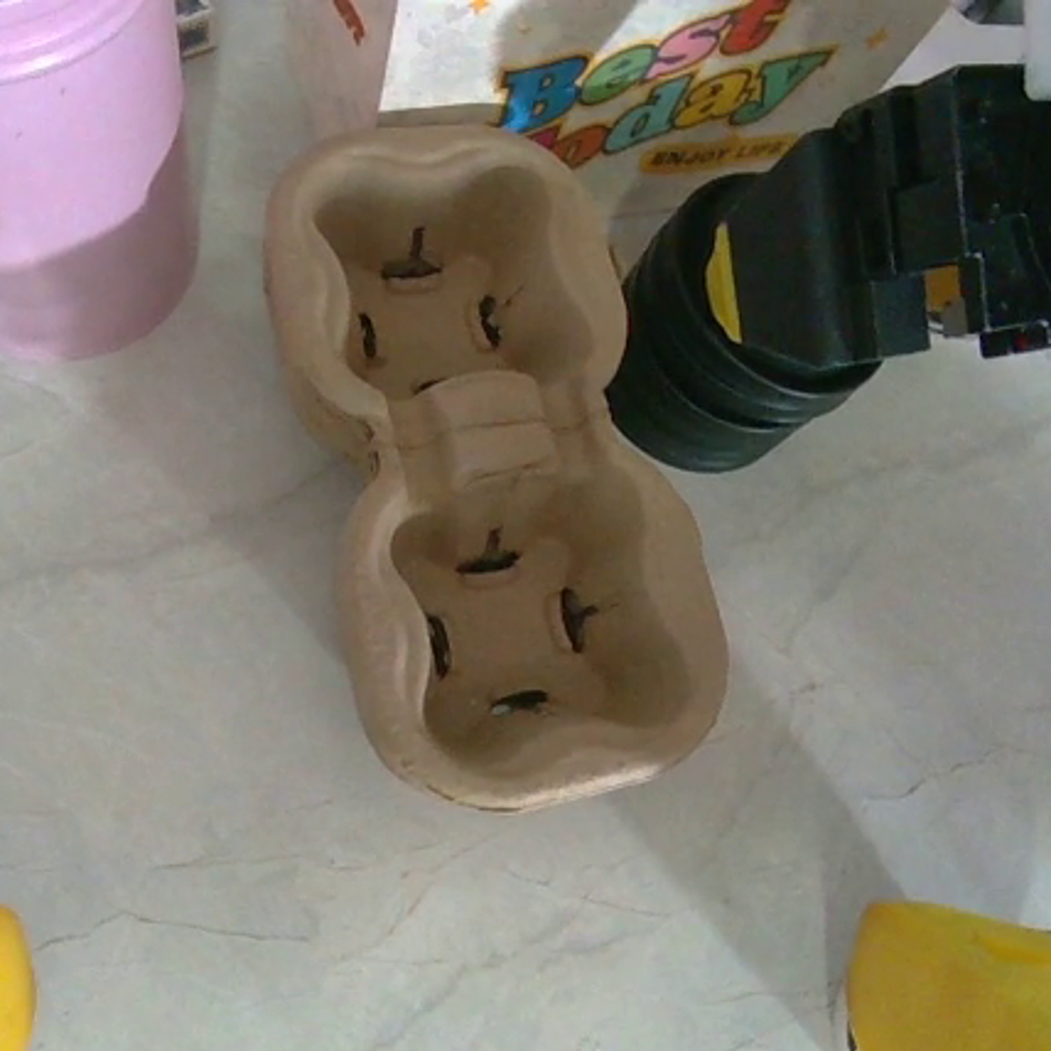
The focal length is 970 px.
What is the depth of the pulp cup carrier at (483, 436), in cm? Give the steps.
Real size ≈ 21.5 cm
Endpoints: (406, 129), (573, 796)
Apparent size = √((573 − 406)² + (796 − 129)²) = 688 px
Depth = focal length × real size ÷ apparent size = 970 × 21.5 ÷ 688 = 30.3 cm
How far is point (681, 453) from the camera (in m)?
0.367
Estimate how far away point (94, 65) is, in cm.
24.2
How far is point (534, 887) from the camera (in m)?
0.333
